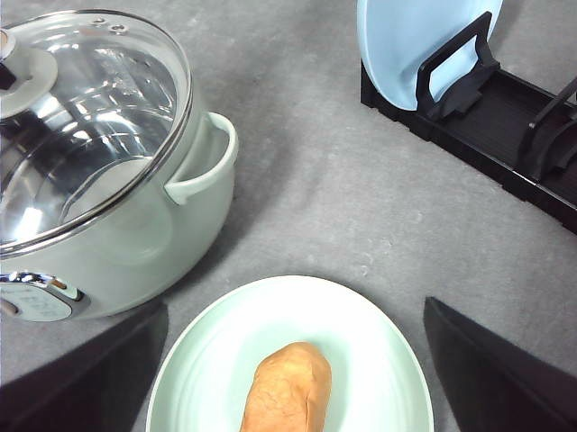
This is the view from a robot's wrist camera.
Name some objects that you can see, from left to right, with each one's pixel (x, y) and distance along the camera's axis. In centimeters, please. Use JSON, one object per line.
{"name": "glass lid", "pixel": [91, 102], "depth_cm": 40.3}
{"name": "light green plate", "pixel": [203, 384], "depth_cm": 32.1}
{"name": "light blue plate", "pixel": [395, 37], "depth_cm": 38.2}
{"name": "black dish rack", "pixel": [517, 133], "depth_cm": 40.3}

